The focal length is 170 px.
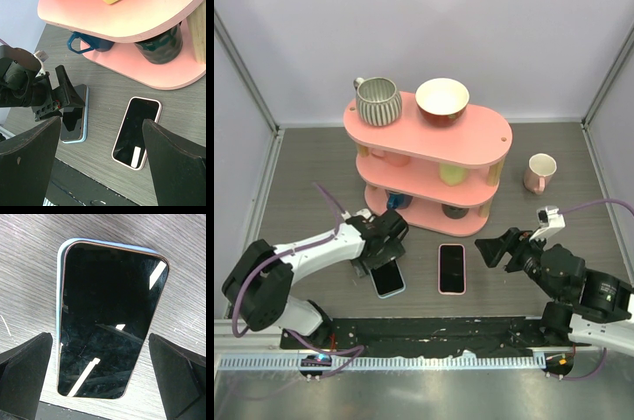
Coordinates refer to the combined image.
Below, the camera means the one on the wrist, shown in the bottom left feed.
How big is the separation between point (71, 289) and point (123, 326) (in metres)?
0.05

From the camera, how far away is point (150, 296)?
13.2 cm

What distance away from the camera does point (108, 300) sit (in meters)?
0.13

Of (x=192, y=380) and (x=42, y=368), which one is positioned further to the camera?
(x=42, y=368)

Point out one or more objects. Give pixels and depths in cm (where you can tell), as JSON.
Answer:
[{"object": "light-blue phone case", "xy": [59, 300]}, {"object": "black-screened phone", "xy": [107, 321], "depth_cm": 14.0}]

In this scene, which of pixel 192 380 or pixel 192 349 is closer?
pixel 192 380

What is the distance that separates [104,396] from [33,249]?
0.536 ft

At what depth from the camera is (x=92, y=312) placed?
0.14 m

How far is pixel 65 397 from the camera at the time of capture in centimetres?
22.0

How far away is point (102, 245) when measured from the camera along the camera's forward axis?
0.11 m

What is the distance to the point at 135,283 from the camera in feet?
0.41

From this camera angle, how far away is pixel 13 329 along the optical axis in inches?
6.47

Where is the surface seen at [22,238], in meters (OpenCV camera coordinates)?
(-0.060, -0.059, 0.125)

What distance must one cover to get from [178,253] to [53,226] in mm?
100

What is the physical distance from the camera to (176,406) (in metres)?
0.10

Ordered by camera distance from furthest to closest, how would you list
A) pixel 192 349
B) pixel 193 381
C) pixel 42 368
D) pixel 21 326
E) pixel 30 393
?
1. pixel 192 349
2. pixel 21 326
3. pixel 42 368
4. pixel 30 393
5. pixel 193 381

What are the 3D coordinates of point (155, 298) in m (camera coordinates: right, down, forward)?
(0.041, -0.015, 0.133)

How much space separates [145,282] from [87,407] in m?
0.19
